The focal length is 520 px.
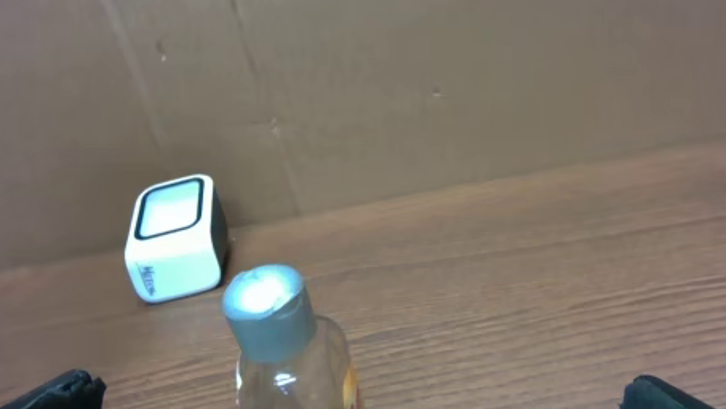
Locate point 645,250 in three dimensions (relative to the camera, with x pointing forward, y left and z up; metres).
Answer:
(0.426, -0.236, -0.038)

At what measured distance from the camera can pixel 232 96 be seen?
0.611 meters

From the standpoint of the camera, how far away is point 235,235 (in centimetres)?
65.3

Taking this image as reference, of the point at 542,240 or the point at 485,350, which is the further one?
the point at 542,240

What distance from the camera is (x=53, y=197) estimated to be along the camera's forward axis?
2.274 ft

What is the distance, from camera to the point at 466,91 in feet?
1.923

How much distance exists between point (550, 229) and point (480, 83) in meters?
0.189

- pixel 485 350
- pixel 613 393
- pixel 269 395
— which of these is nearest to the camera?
pixel 269 395

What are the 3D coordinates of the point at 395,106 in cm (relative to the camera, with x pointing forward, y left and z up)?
(59.9, -3.8, 11.3)

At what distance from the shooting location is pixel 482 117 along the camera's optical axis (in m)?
0.596

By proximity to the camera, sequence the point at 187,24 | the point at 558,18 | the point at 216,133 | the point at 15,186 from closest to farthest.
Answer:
the point at 558,18 → the point at 187,24 → the point at 216,133 → the point at 15,186

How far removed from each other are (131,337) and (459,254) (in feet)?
1.047

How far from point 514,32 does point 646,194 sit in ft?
0.710

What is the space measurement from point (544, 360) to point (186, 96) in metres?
0.487

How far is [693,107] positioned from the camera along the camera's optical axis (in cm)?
57.2

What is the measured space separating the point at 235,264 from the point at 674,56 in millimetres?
528

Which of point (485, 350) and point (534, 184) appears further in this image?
point (534, 184)

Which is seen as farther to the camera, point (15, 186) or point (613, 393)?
point (15, 186)

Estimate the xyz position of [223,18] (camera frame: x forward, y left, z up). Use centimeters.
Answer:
(57.3, 15.3, 20.4)

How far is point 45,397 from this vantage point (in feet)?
0.264

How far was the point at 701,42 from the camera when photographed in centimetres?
54.1

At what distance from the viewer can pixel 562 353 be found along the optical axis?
0.344 m

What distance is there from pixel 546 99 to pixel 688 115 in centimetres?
16.2
